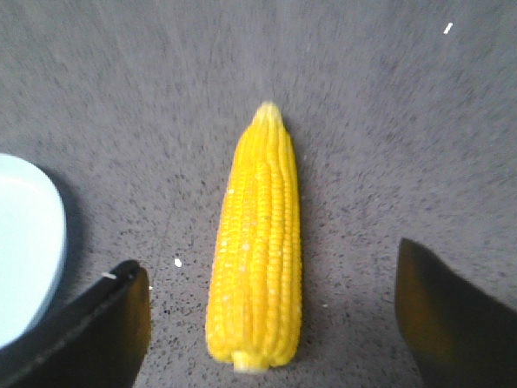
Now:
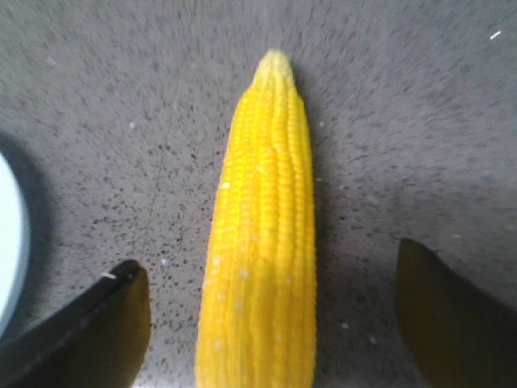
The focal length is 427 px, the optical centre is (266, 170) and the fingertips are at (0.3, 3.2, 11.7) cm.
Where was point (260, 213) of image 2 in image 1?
[257, 206]
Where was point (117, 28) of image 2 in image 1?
[144, 91]
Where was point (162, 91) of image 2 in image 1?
[179, 136]
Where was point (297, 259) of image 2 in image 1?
[286, 240]
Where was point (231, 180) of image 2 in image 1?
[235, 187]
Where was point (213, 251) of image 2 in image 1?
[221, 237]
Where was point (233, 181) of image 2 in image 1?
[237, 187]
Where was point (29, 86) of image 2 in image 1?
[71, 134]
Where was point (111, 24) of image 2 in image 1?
[139, 89]
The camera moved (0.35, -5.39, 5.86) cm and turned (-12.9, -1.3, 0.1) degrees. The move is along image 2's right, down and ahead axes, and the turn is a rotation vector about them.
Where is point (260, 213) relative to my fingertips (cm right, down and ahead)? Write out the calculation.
In image 1: (257, 206)
Lens distortion: small
Corrected for the turn = (257, 206) rotated by (12.9, 1.3, -0.1) degrees = (267, 109)
Shift in y = 109 - 213 = -104 px
Pixels from centre = 109 - 170 = -61 px
Depth = (focal length · move down - pixels from centre · move ahead) / shift = (427 · (-5.39) - (-61) · 5.86) / (-104) = (-2301.53 - (-357.46)) / (-104) = -1944.07 / (-104) = 18.7 cm
Right of the camera = (x - centre x) · depth / focal length = (260 - 266) · 18.7 / 427 = -0.3 cm
Down from the camera = (y - centre y) · depth / focal length = (213 - 170) · 18.7 / 427 = 1.9 cm
From the fingertips = (right, down, depth) - fingertips = (-0.3, 1.9, 18.7) - (0.3, 3.2, 11.7) = (-0.6, -1.3, 7.0) cm
If I closed now, would that point be between the fingertips? no
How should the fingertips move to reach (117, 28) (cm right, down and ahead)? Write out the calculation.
In image 1: (144, 91)
Lens distortion: small
Corrected for the turn = (144, 91) rotated by (12.9, 1.3, -0.1) degrees = (146, -13)
Shift in y = -13 - 28 = -41 px
Pixels from centre = -13 - 170 = -183 px
Depth = (focal length · move down - pixels from centre · move ahead) / shift = (427 · (-5.39) - (-183) · 5.86) / (-41) = (-2301.53 - (-1072.38)) / (-41) = -1229.15 / (-41) = 30.0 cm
Right of the camera = (x - centre x) · depth / focal length = (117 - 266) · 30.0 / 427 = -10.5 cm
Down from the camera = (y - centre y) · depth / focal length = (28 - 170) · 30.0 / 427 = -10.0 cm
From the fingertips = (right, down, depth) - fingertips = (-10.5, -10.0, 30.0) - (0.3, 3.2, 11.7) = (-10.8, -13.2, 18.3) cm
If I closed now, would that point be between the fingertips? no
